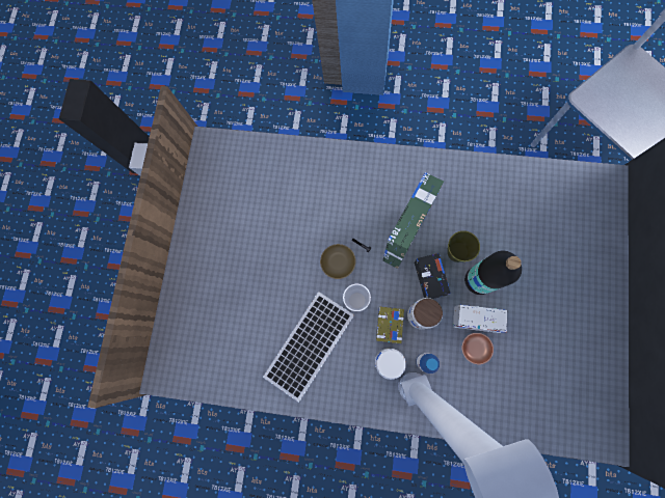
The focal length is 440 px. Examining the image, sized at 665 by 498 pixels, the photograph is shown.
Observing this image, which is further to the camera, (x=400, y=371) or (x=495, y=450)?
(x=400, y=371)

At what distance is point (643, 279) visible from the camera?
4.005 ft

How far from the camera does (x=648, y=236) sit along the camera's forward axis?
1.220 m

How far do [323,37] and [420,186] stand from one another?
1381 mm

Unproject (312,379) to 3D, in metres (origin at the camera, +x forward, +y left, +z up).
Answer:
(1.280, 0.059, -0.381)

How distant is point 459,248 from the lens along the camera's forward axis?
4.396ft

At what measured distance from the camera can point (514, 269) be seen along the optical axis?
1022mm

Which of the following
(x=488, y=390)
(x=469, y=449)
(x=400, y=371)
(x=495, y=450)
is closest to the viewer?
(x=495, y=450)

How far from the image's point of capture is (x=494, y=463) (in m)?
0.438

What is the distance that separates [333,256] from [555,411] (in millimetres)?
772

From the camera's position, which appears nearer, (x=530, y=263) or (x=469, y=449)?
(x=469, y=449)

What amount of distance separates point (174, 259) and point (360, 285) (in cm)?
60.8

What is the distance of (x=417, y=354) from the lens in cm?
128.8

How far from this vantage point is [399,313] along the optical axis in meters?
1.268

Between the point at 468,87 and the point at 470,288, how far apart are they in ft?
5.180

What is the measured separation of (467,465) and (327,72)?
2285 millimetres

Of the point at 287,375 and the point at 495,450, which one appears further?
the point at 287,375

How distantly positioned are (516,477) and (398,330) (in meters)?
0.836

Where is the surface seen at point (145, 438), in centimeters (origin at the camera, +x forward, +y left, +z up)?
(217.6, 92.7, -94.3)

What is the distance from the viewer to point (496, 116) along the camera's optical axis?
240.3 cm

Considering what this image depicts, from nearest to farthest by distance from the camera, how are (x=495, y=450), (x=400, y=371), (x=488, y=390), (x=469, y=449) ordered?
(x=495, y=450)
(x=469, y=449)
(x=400, y=371)
(x=488, y=390)

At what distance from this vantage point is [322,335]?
4.276ft

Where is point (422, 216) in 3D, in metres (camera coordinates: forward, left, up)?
(1.070, -0.220, 0.080)
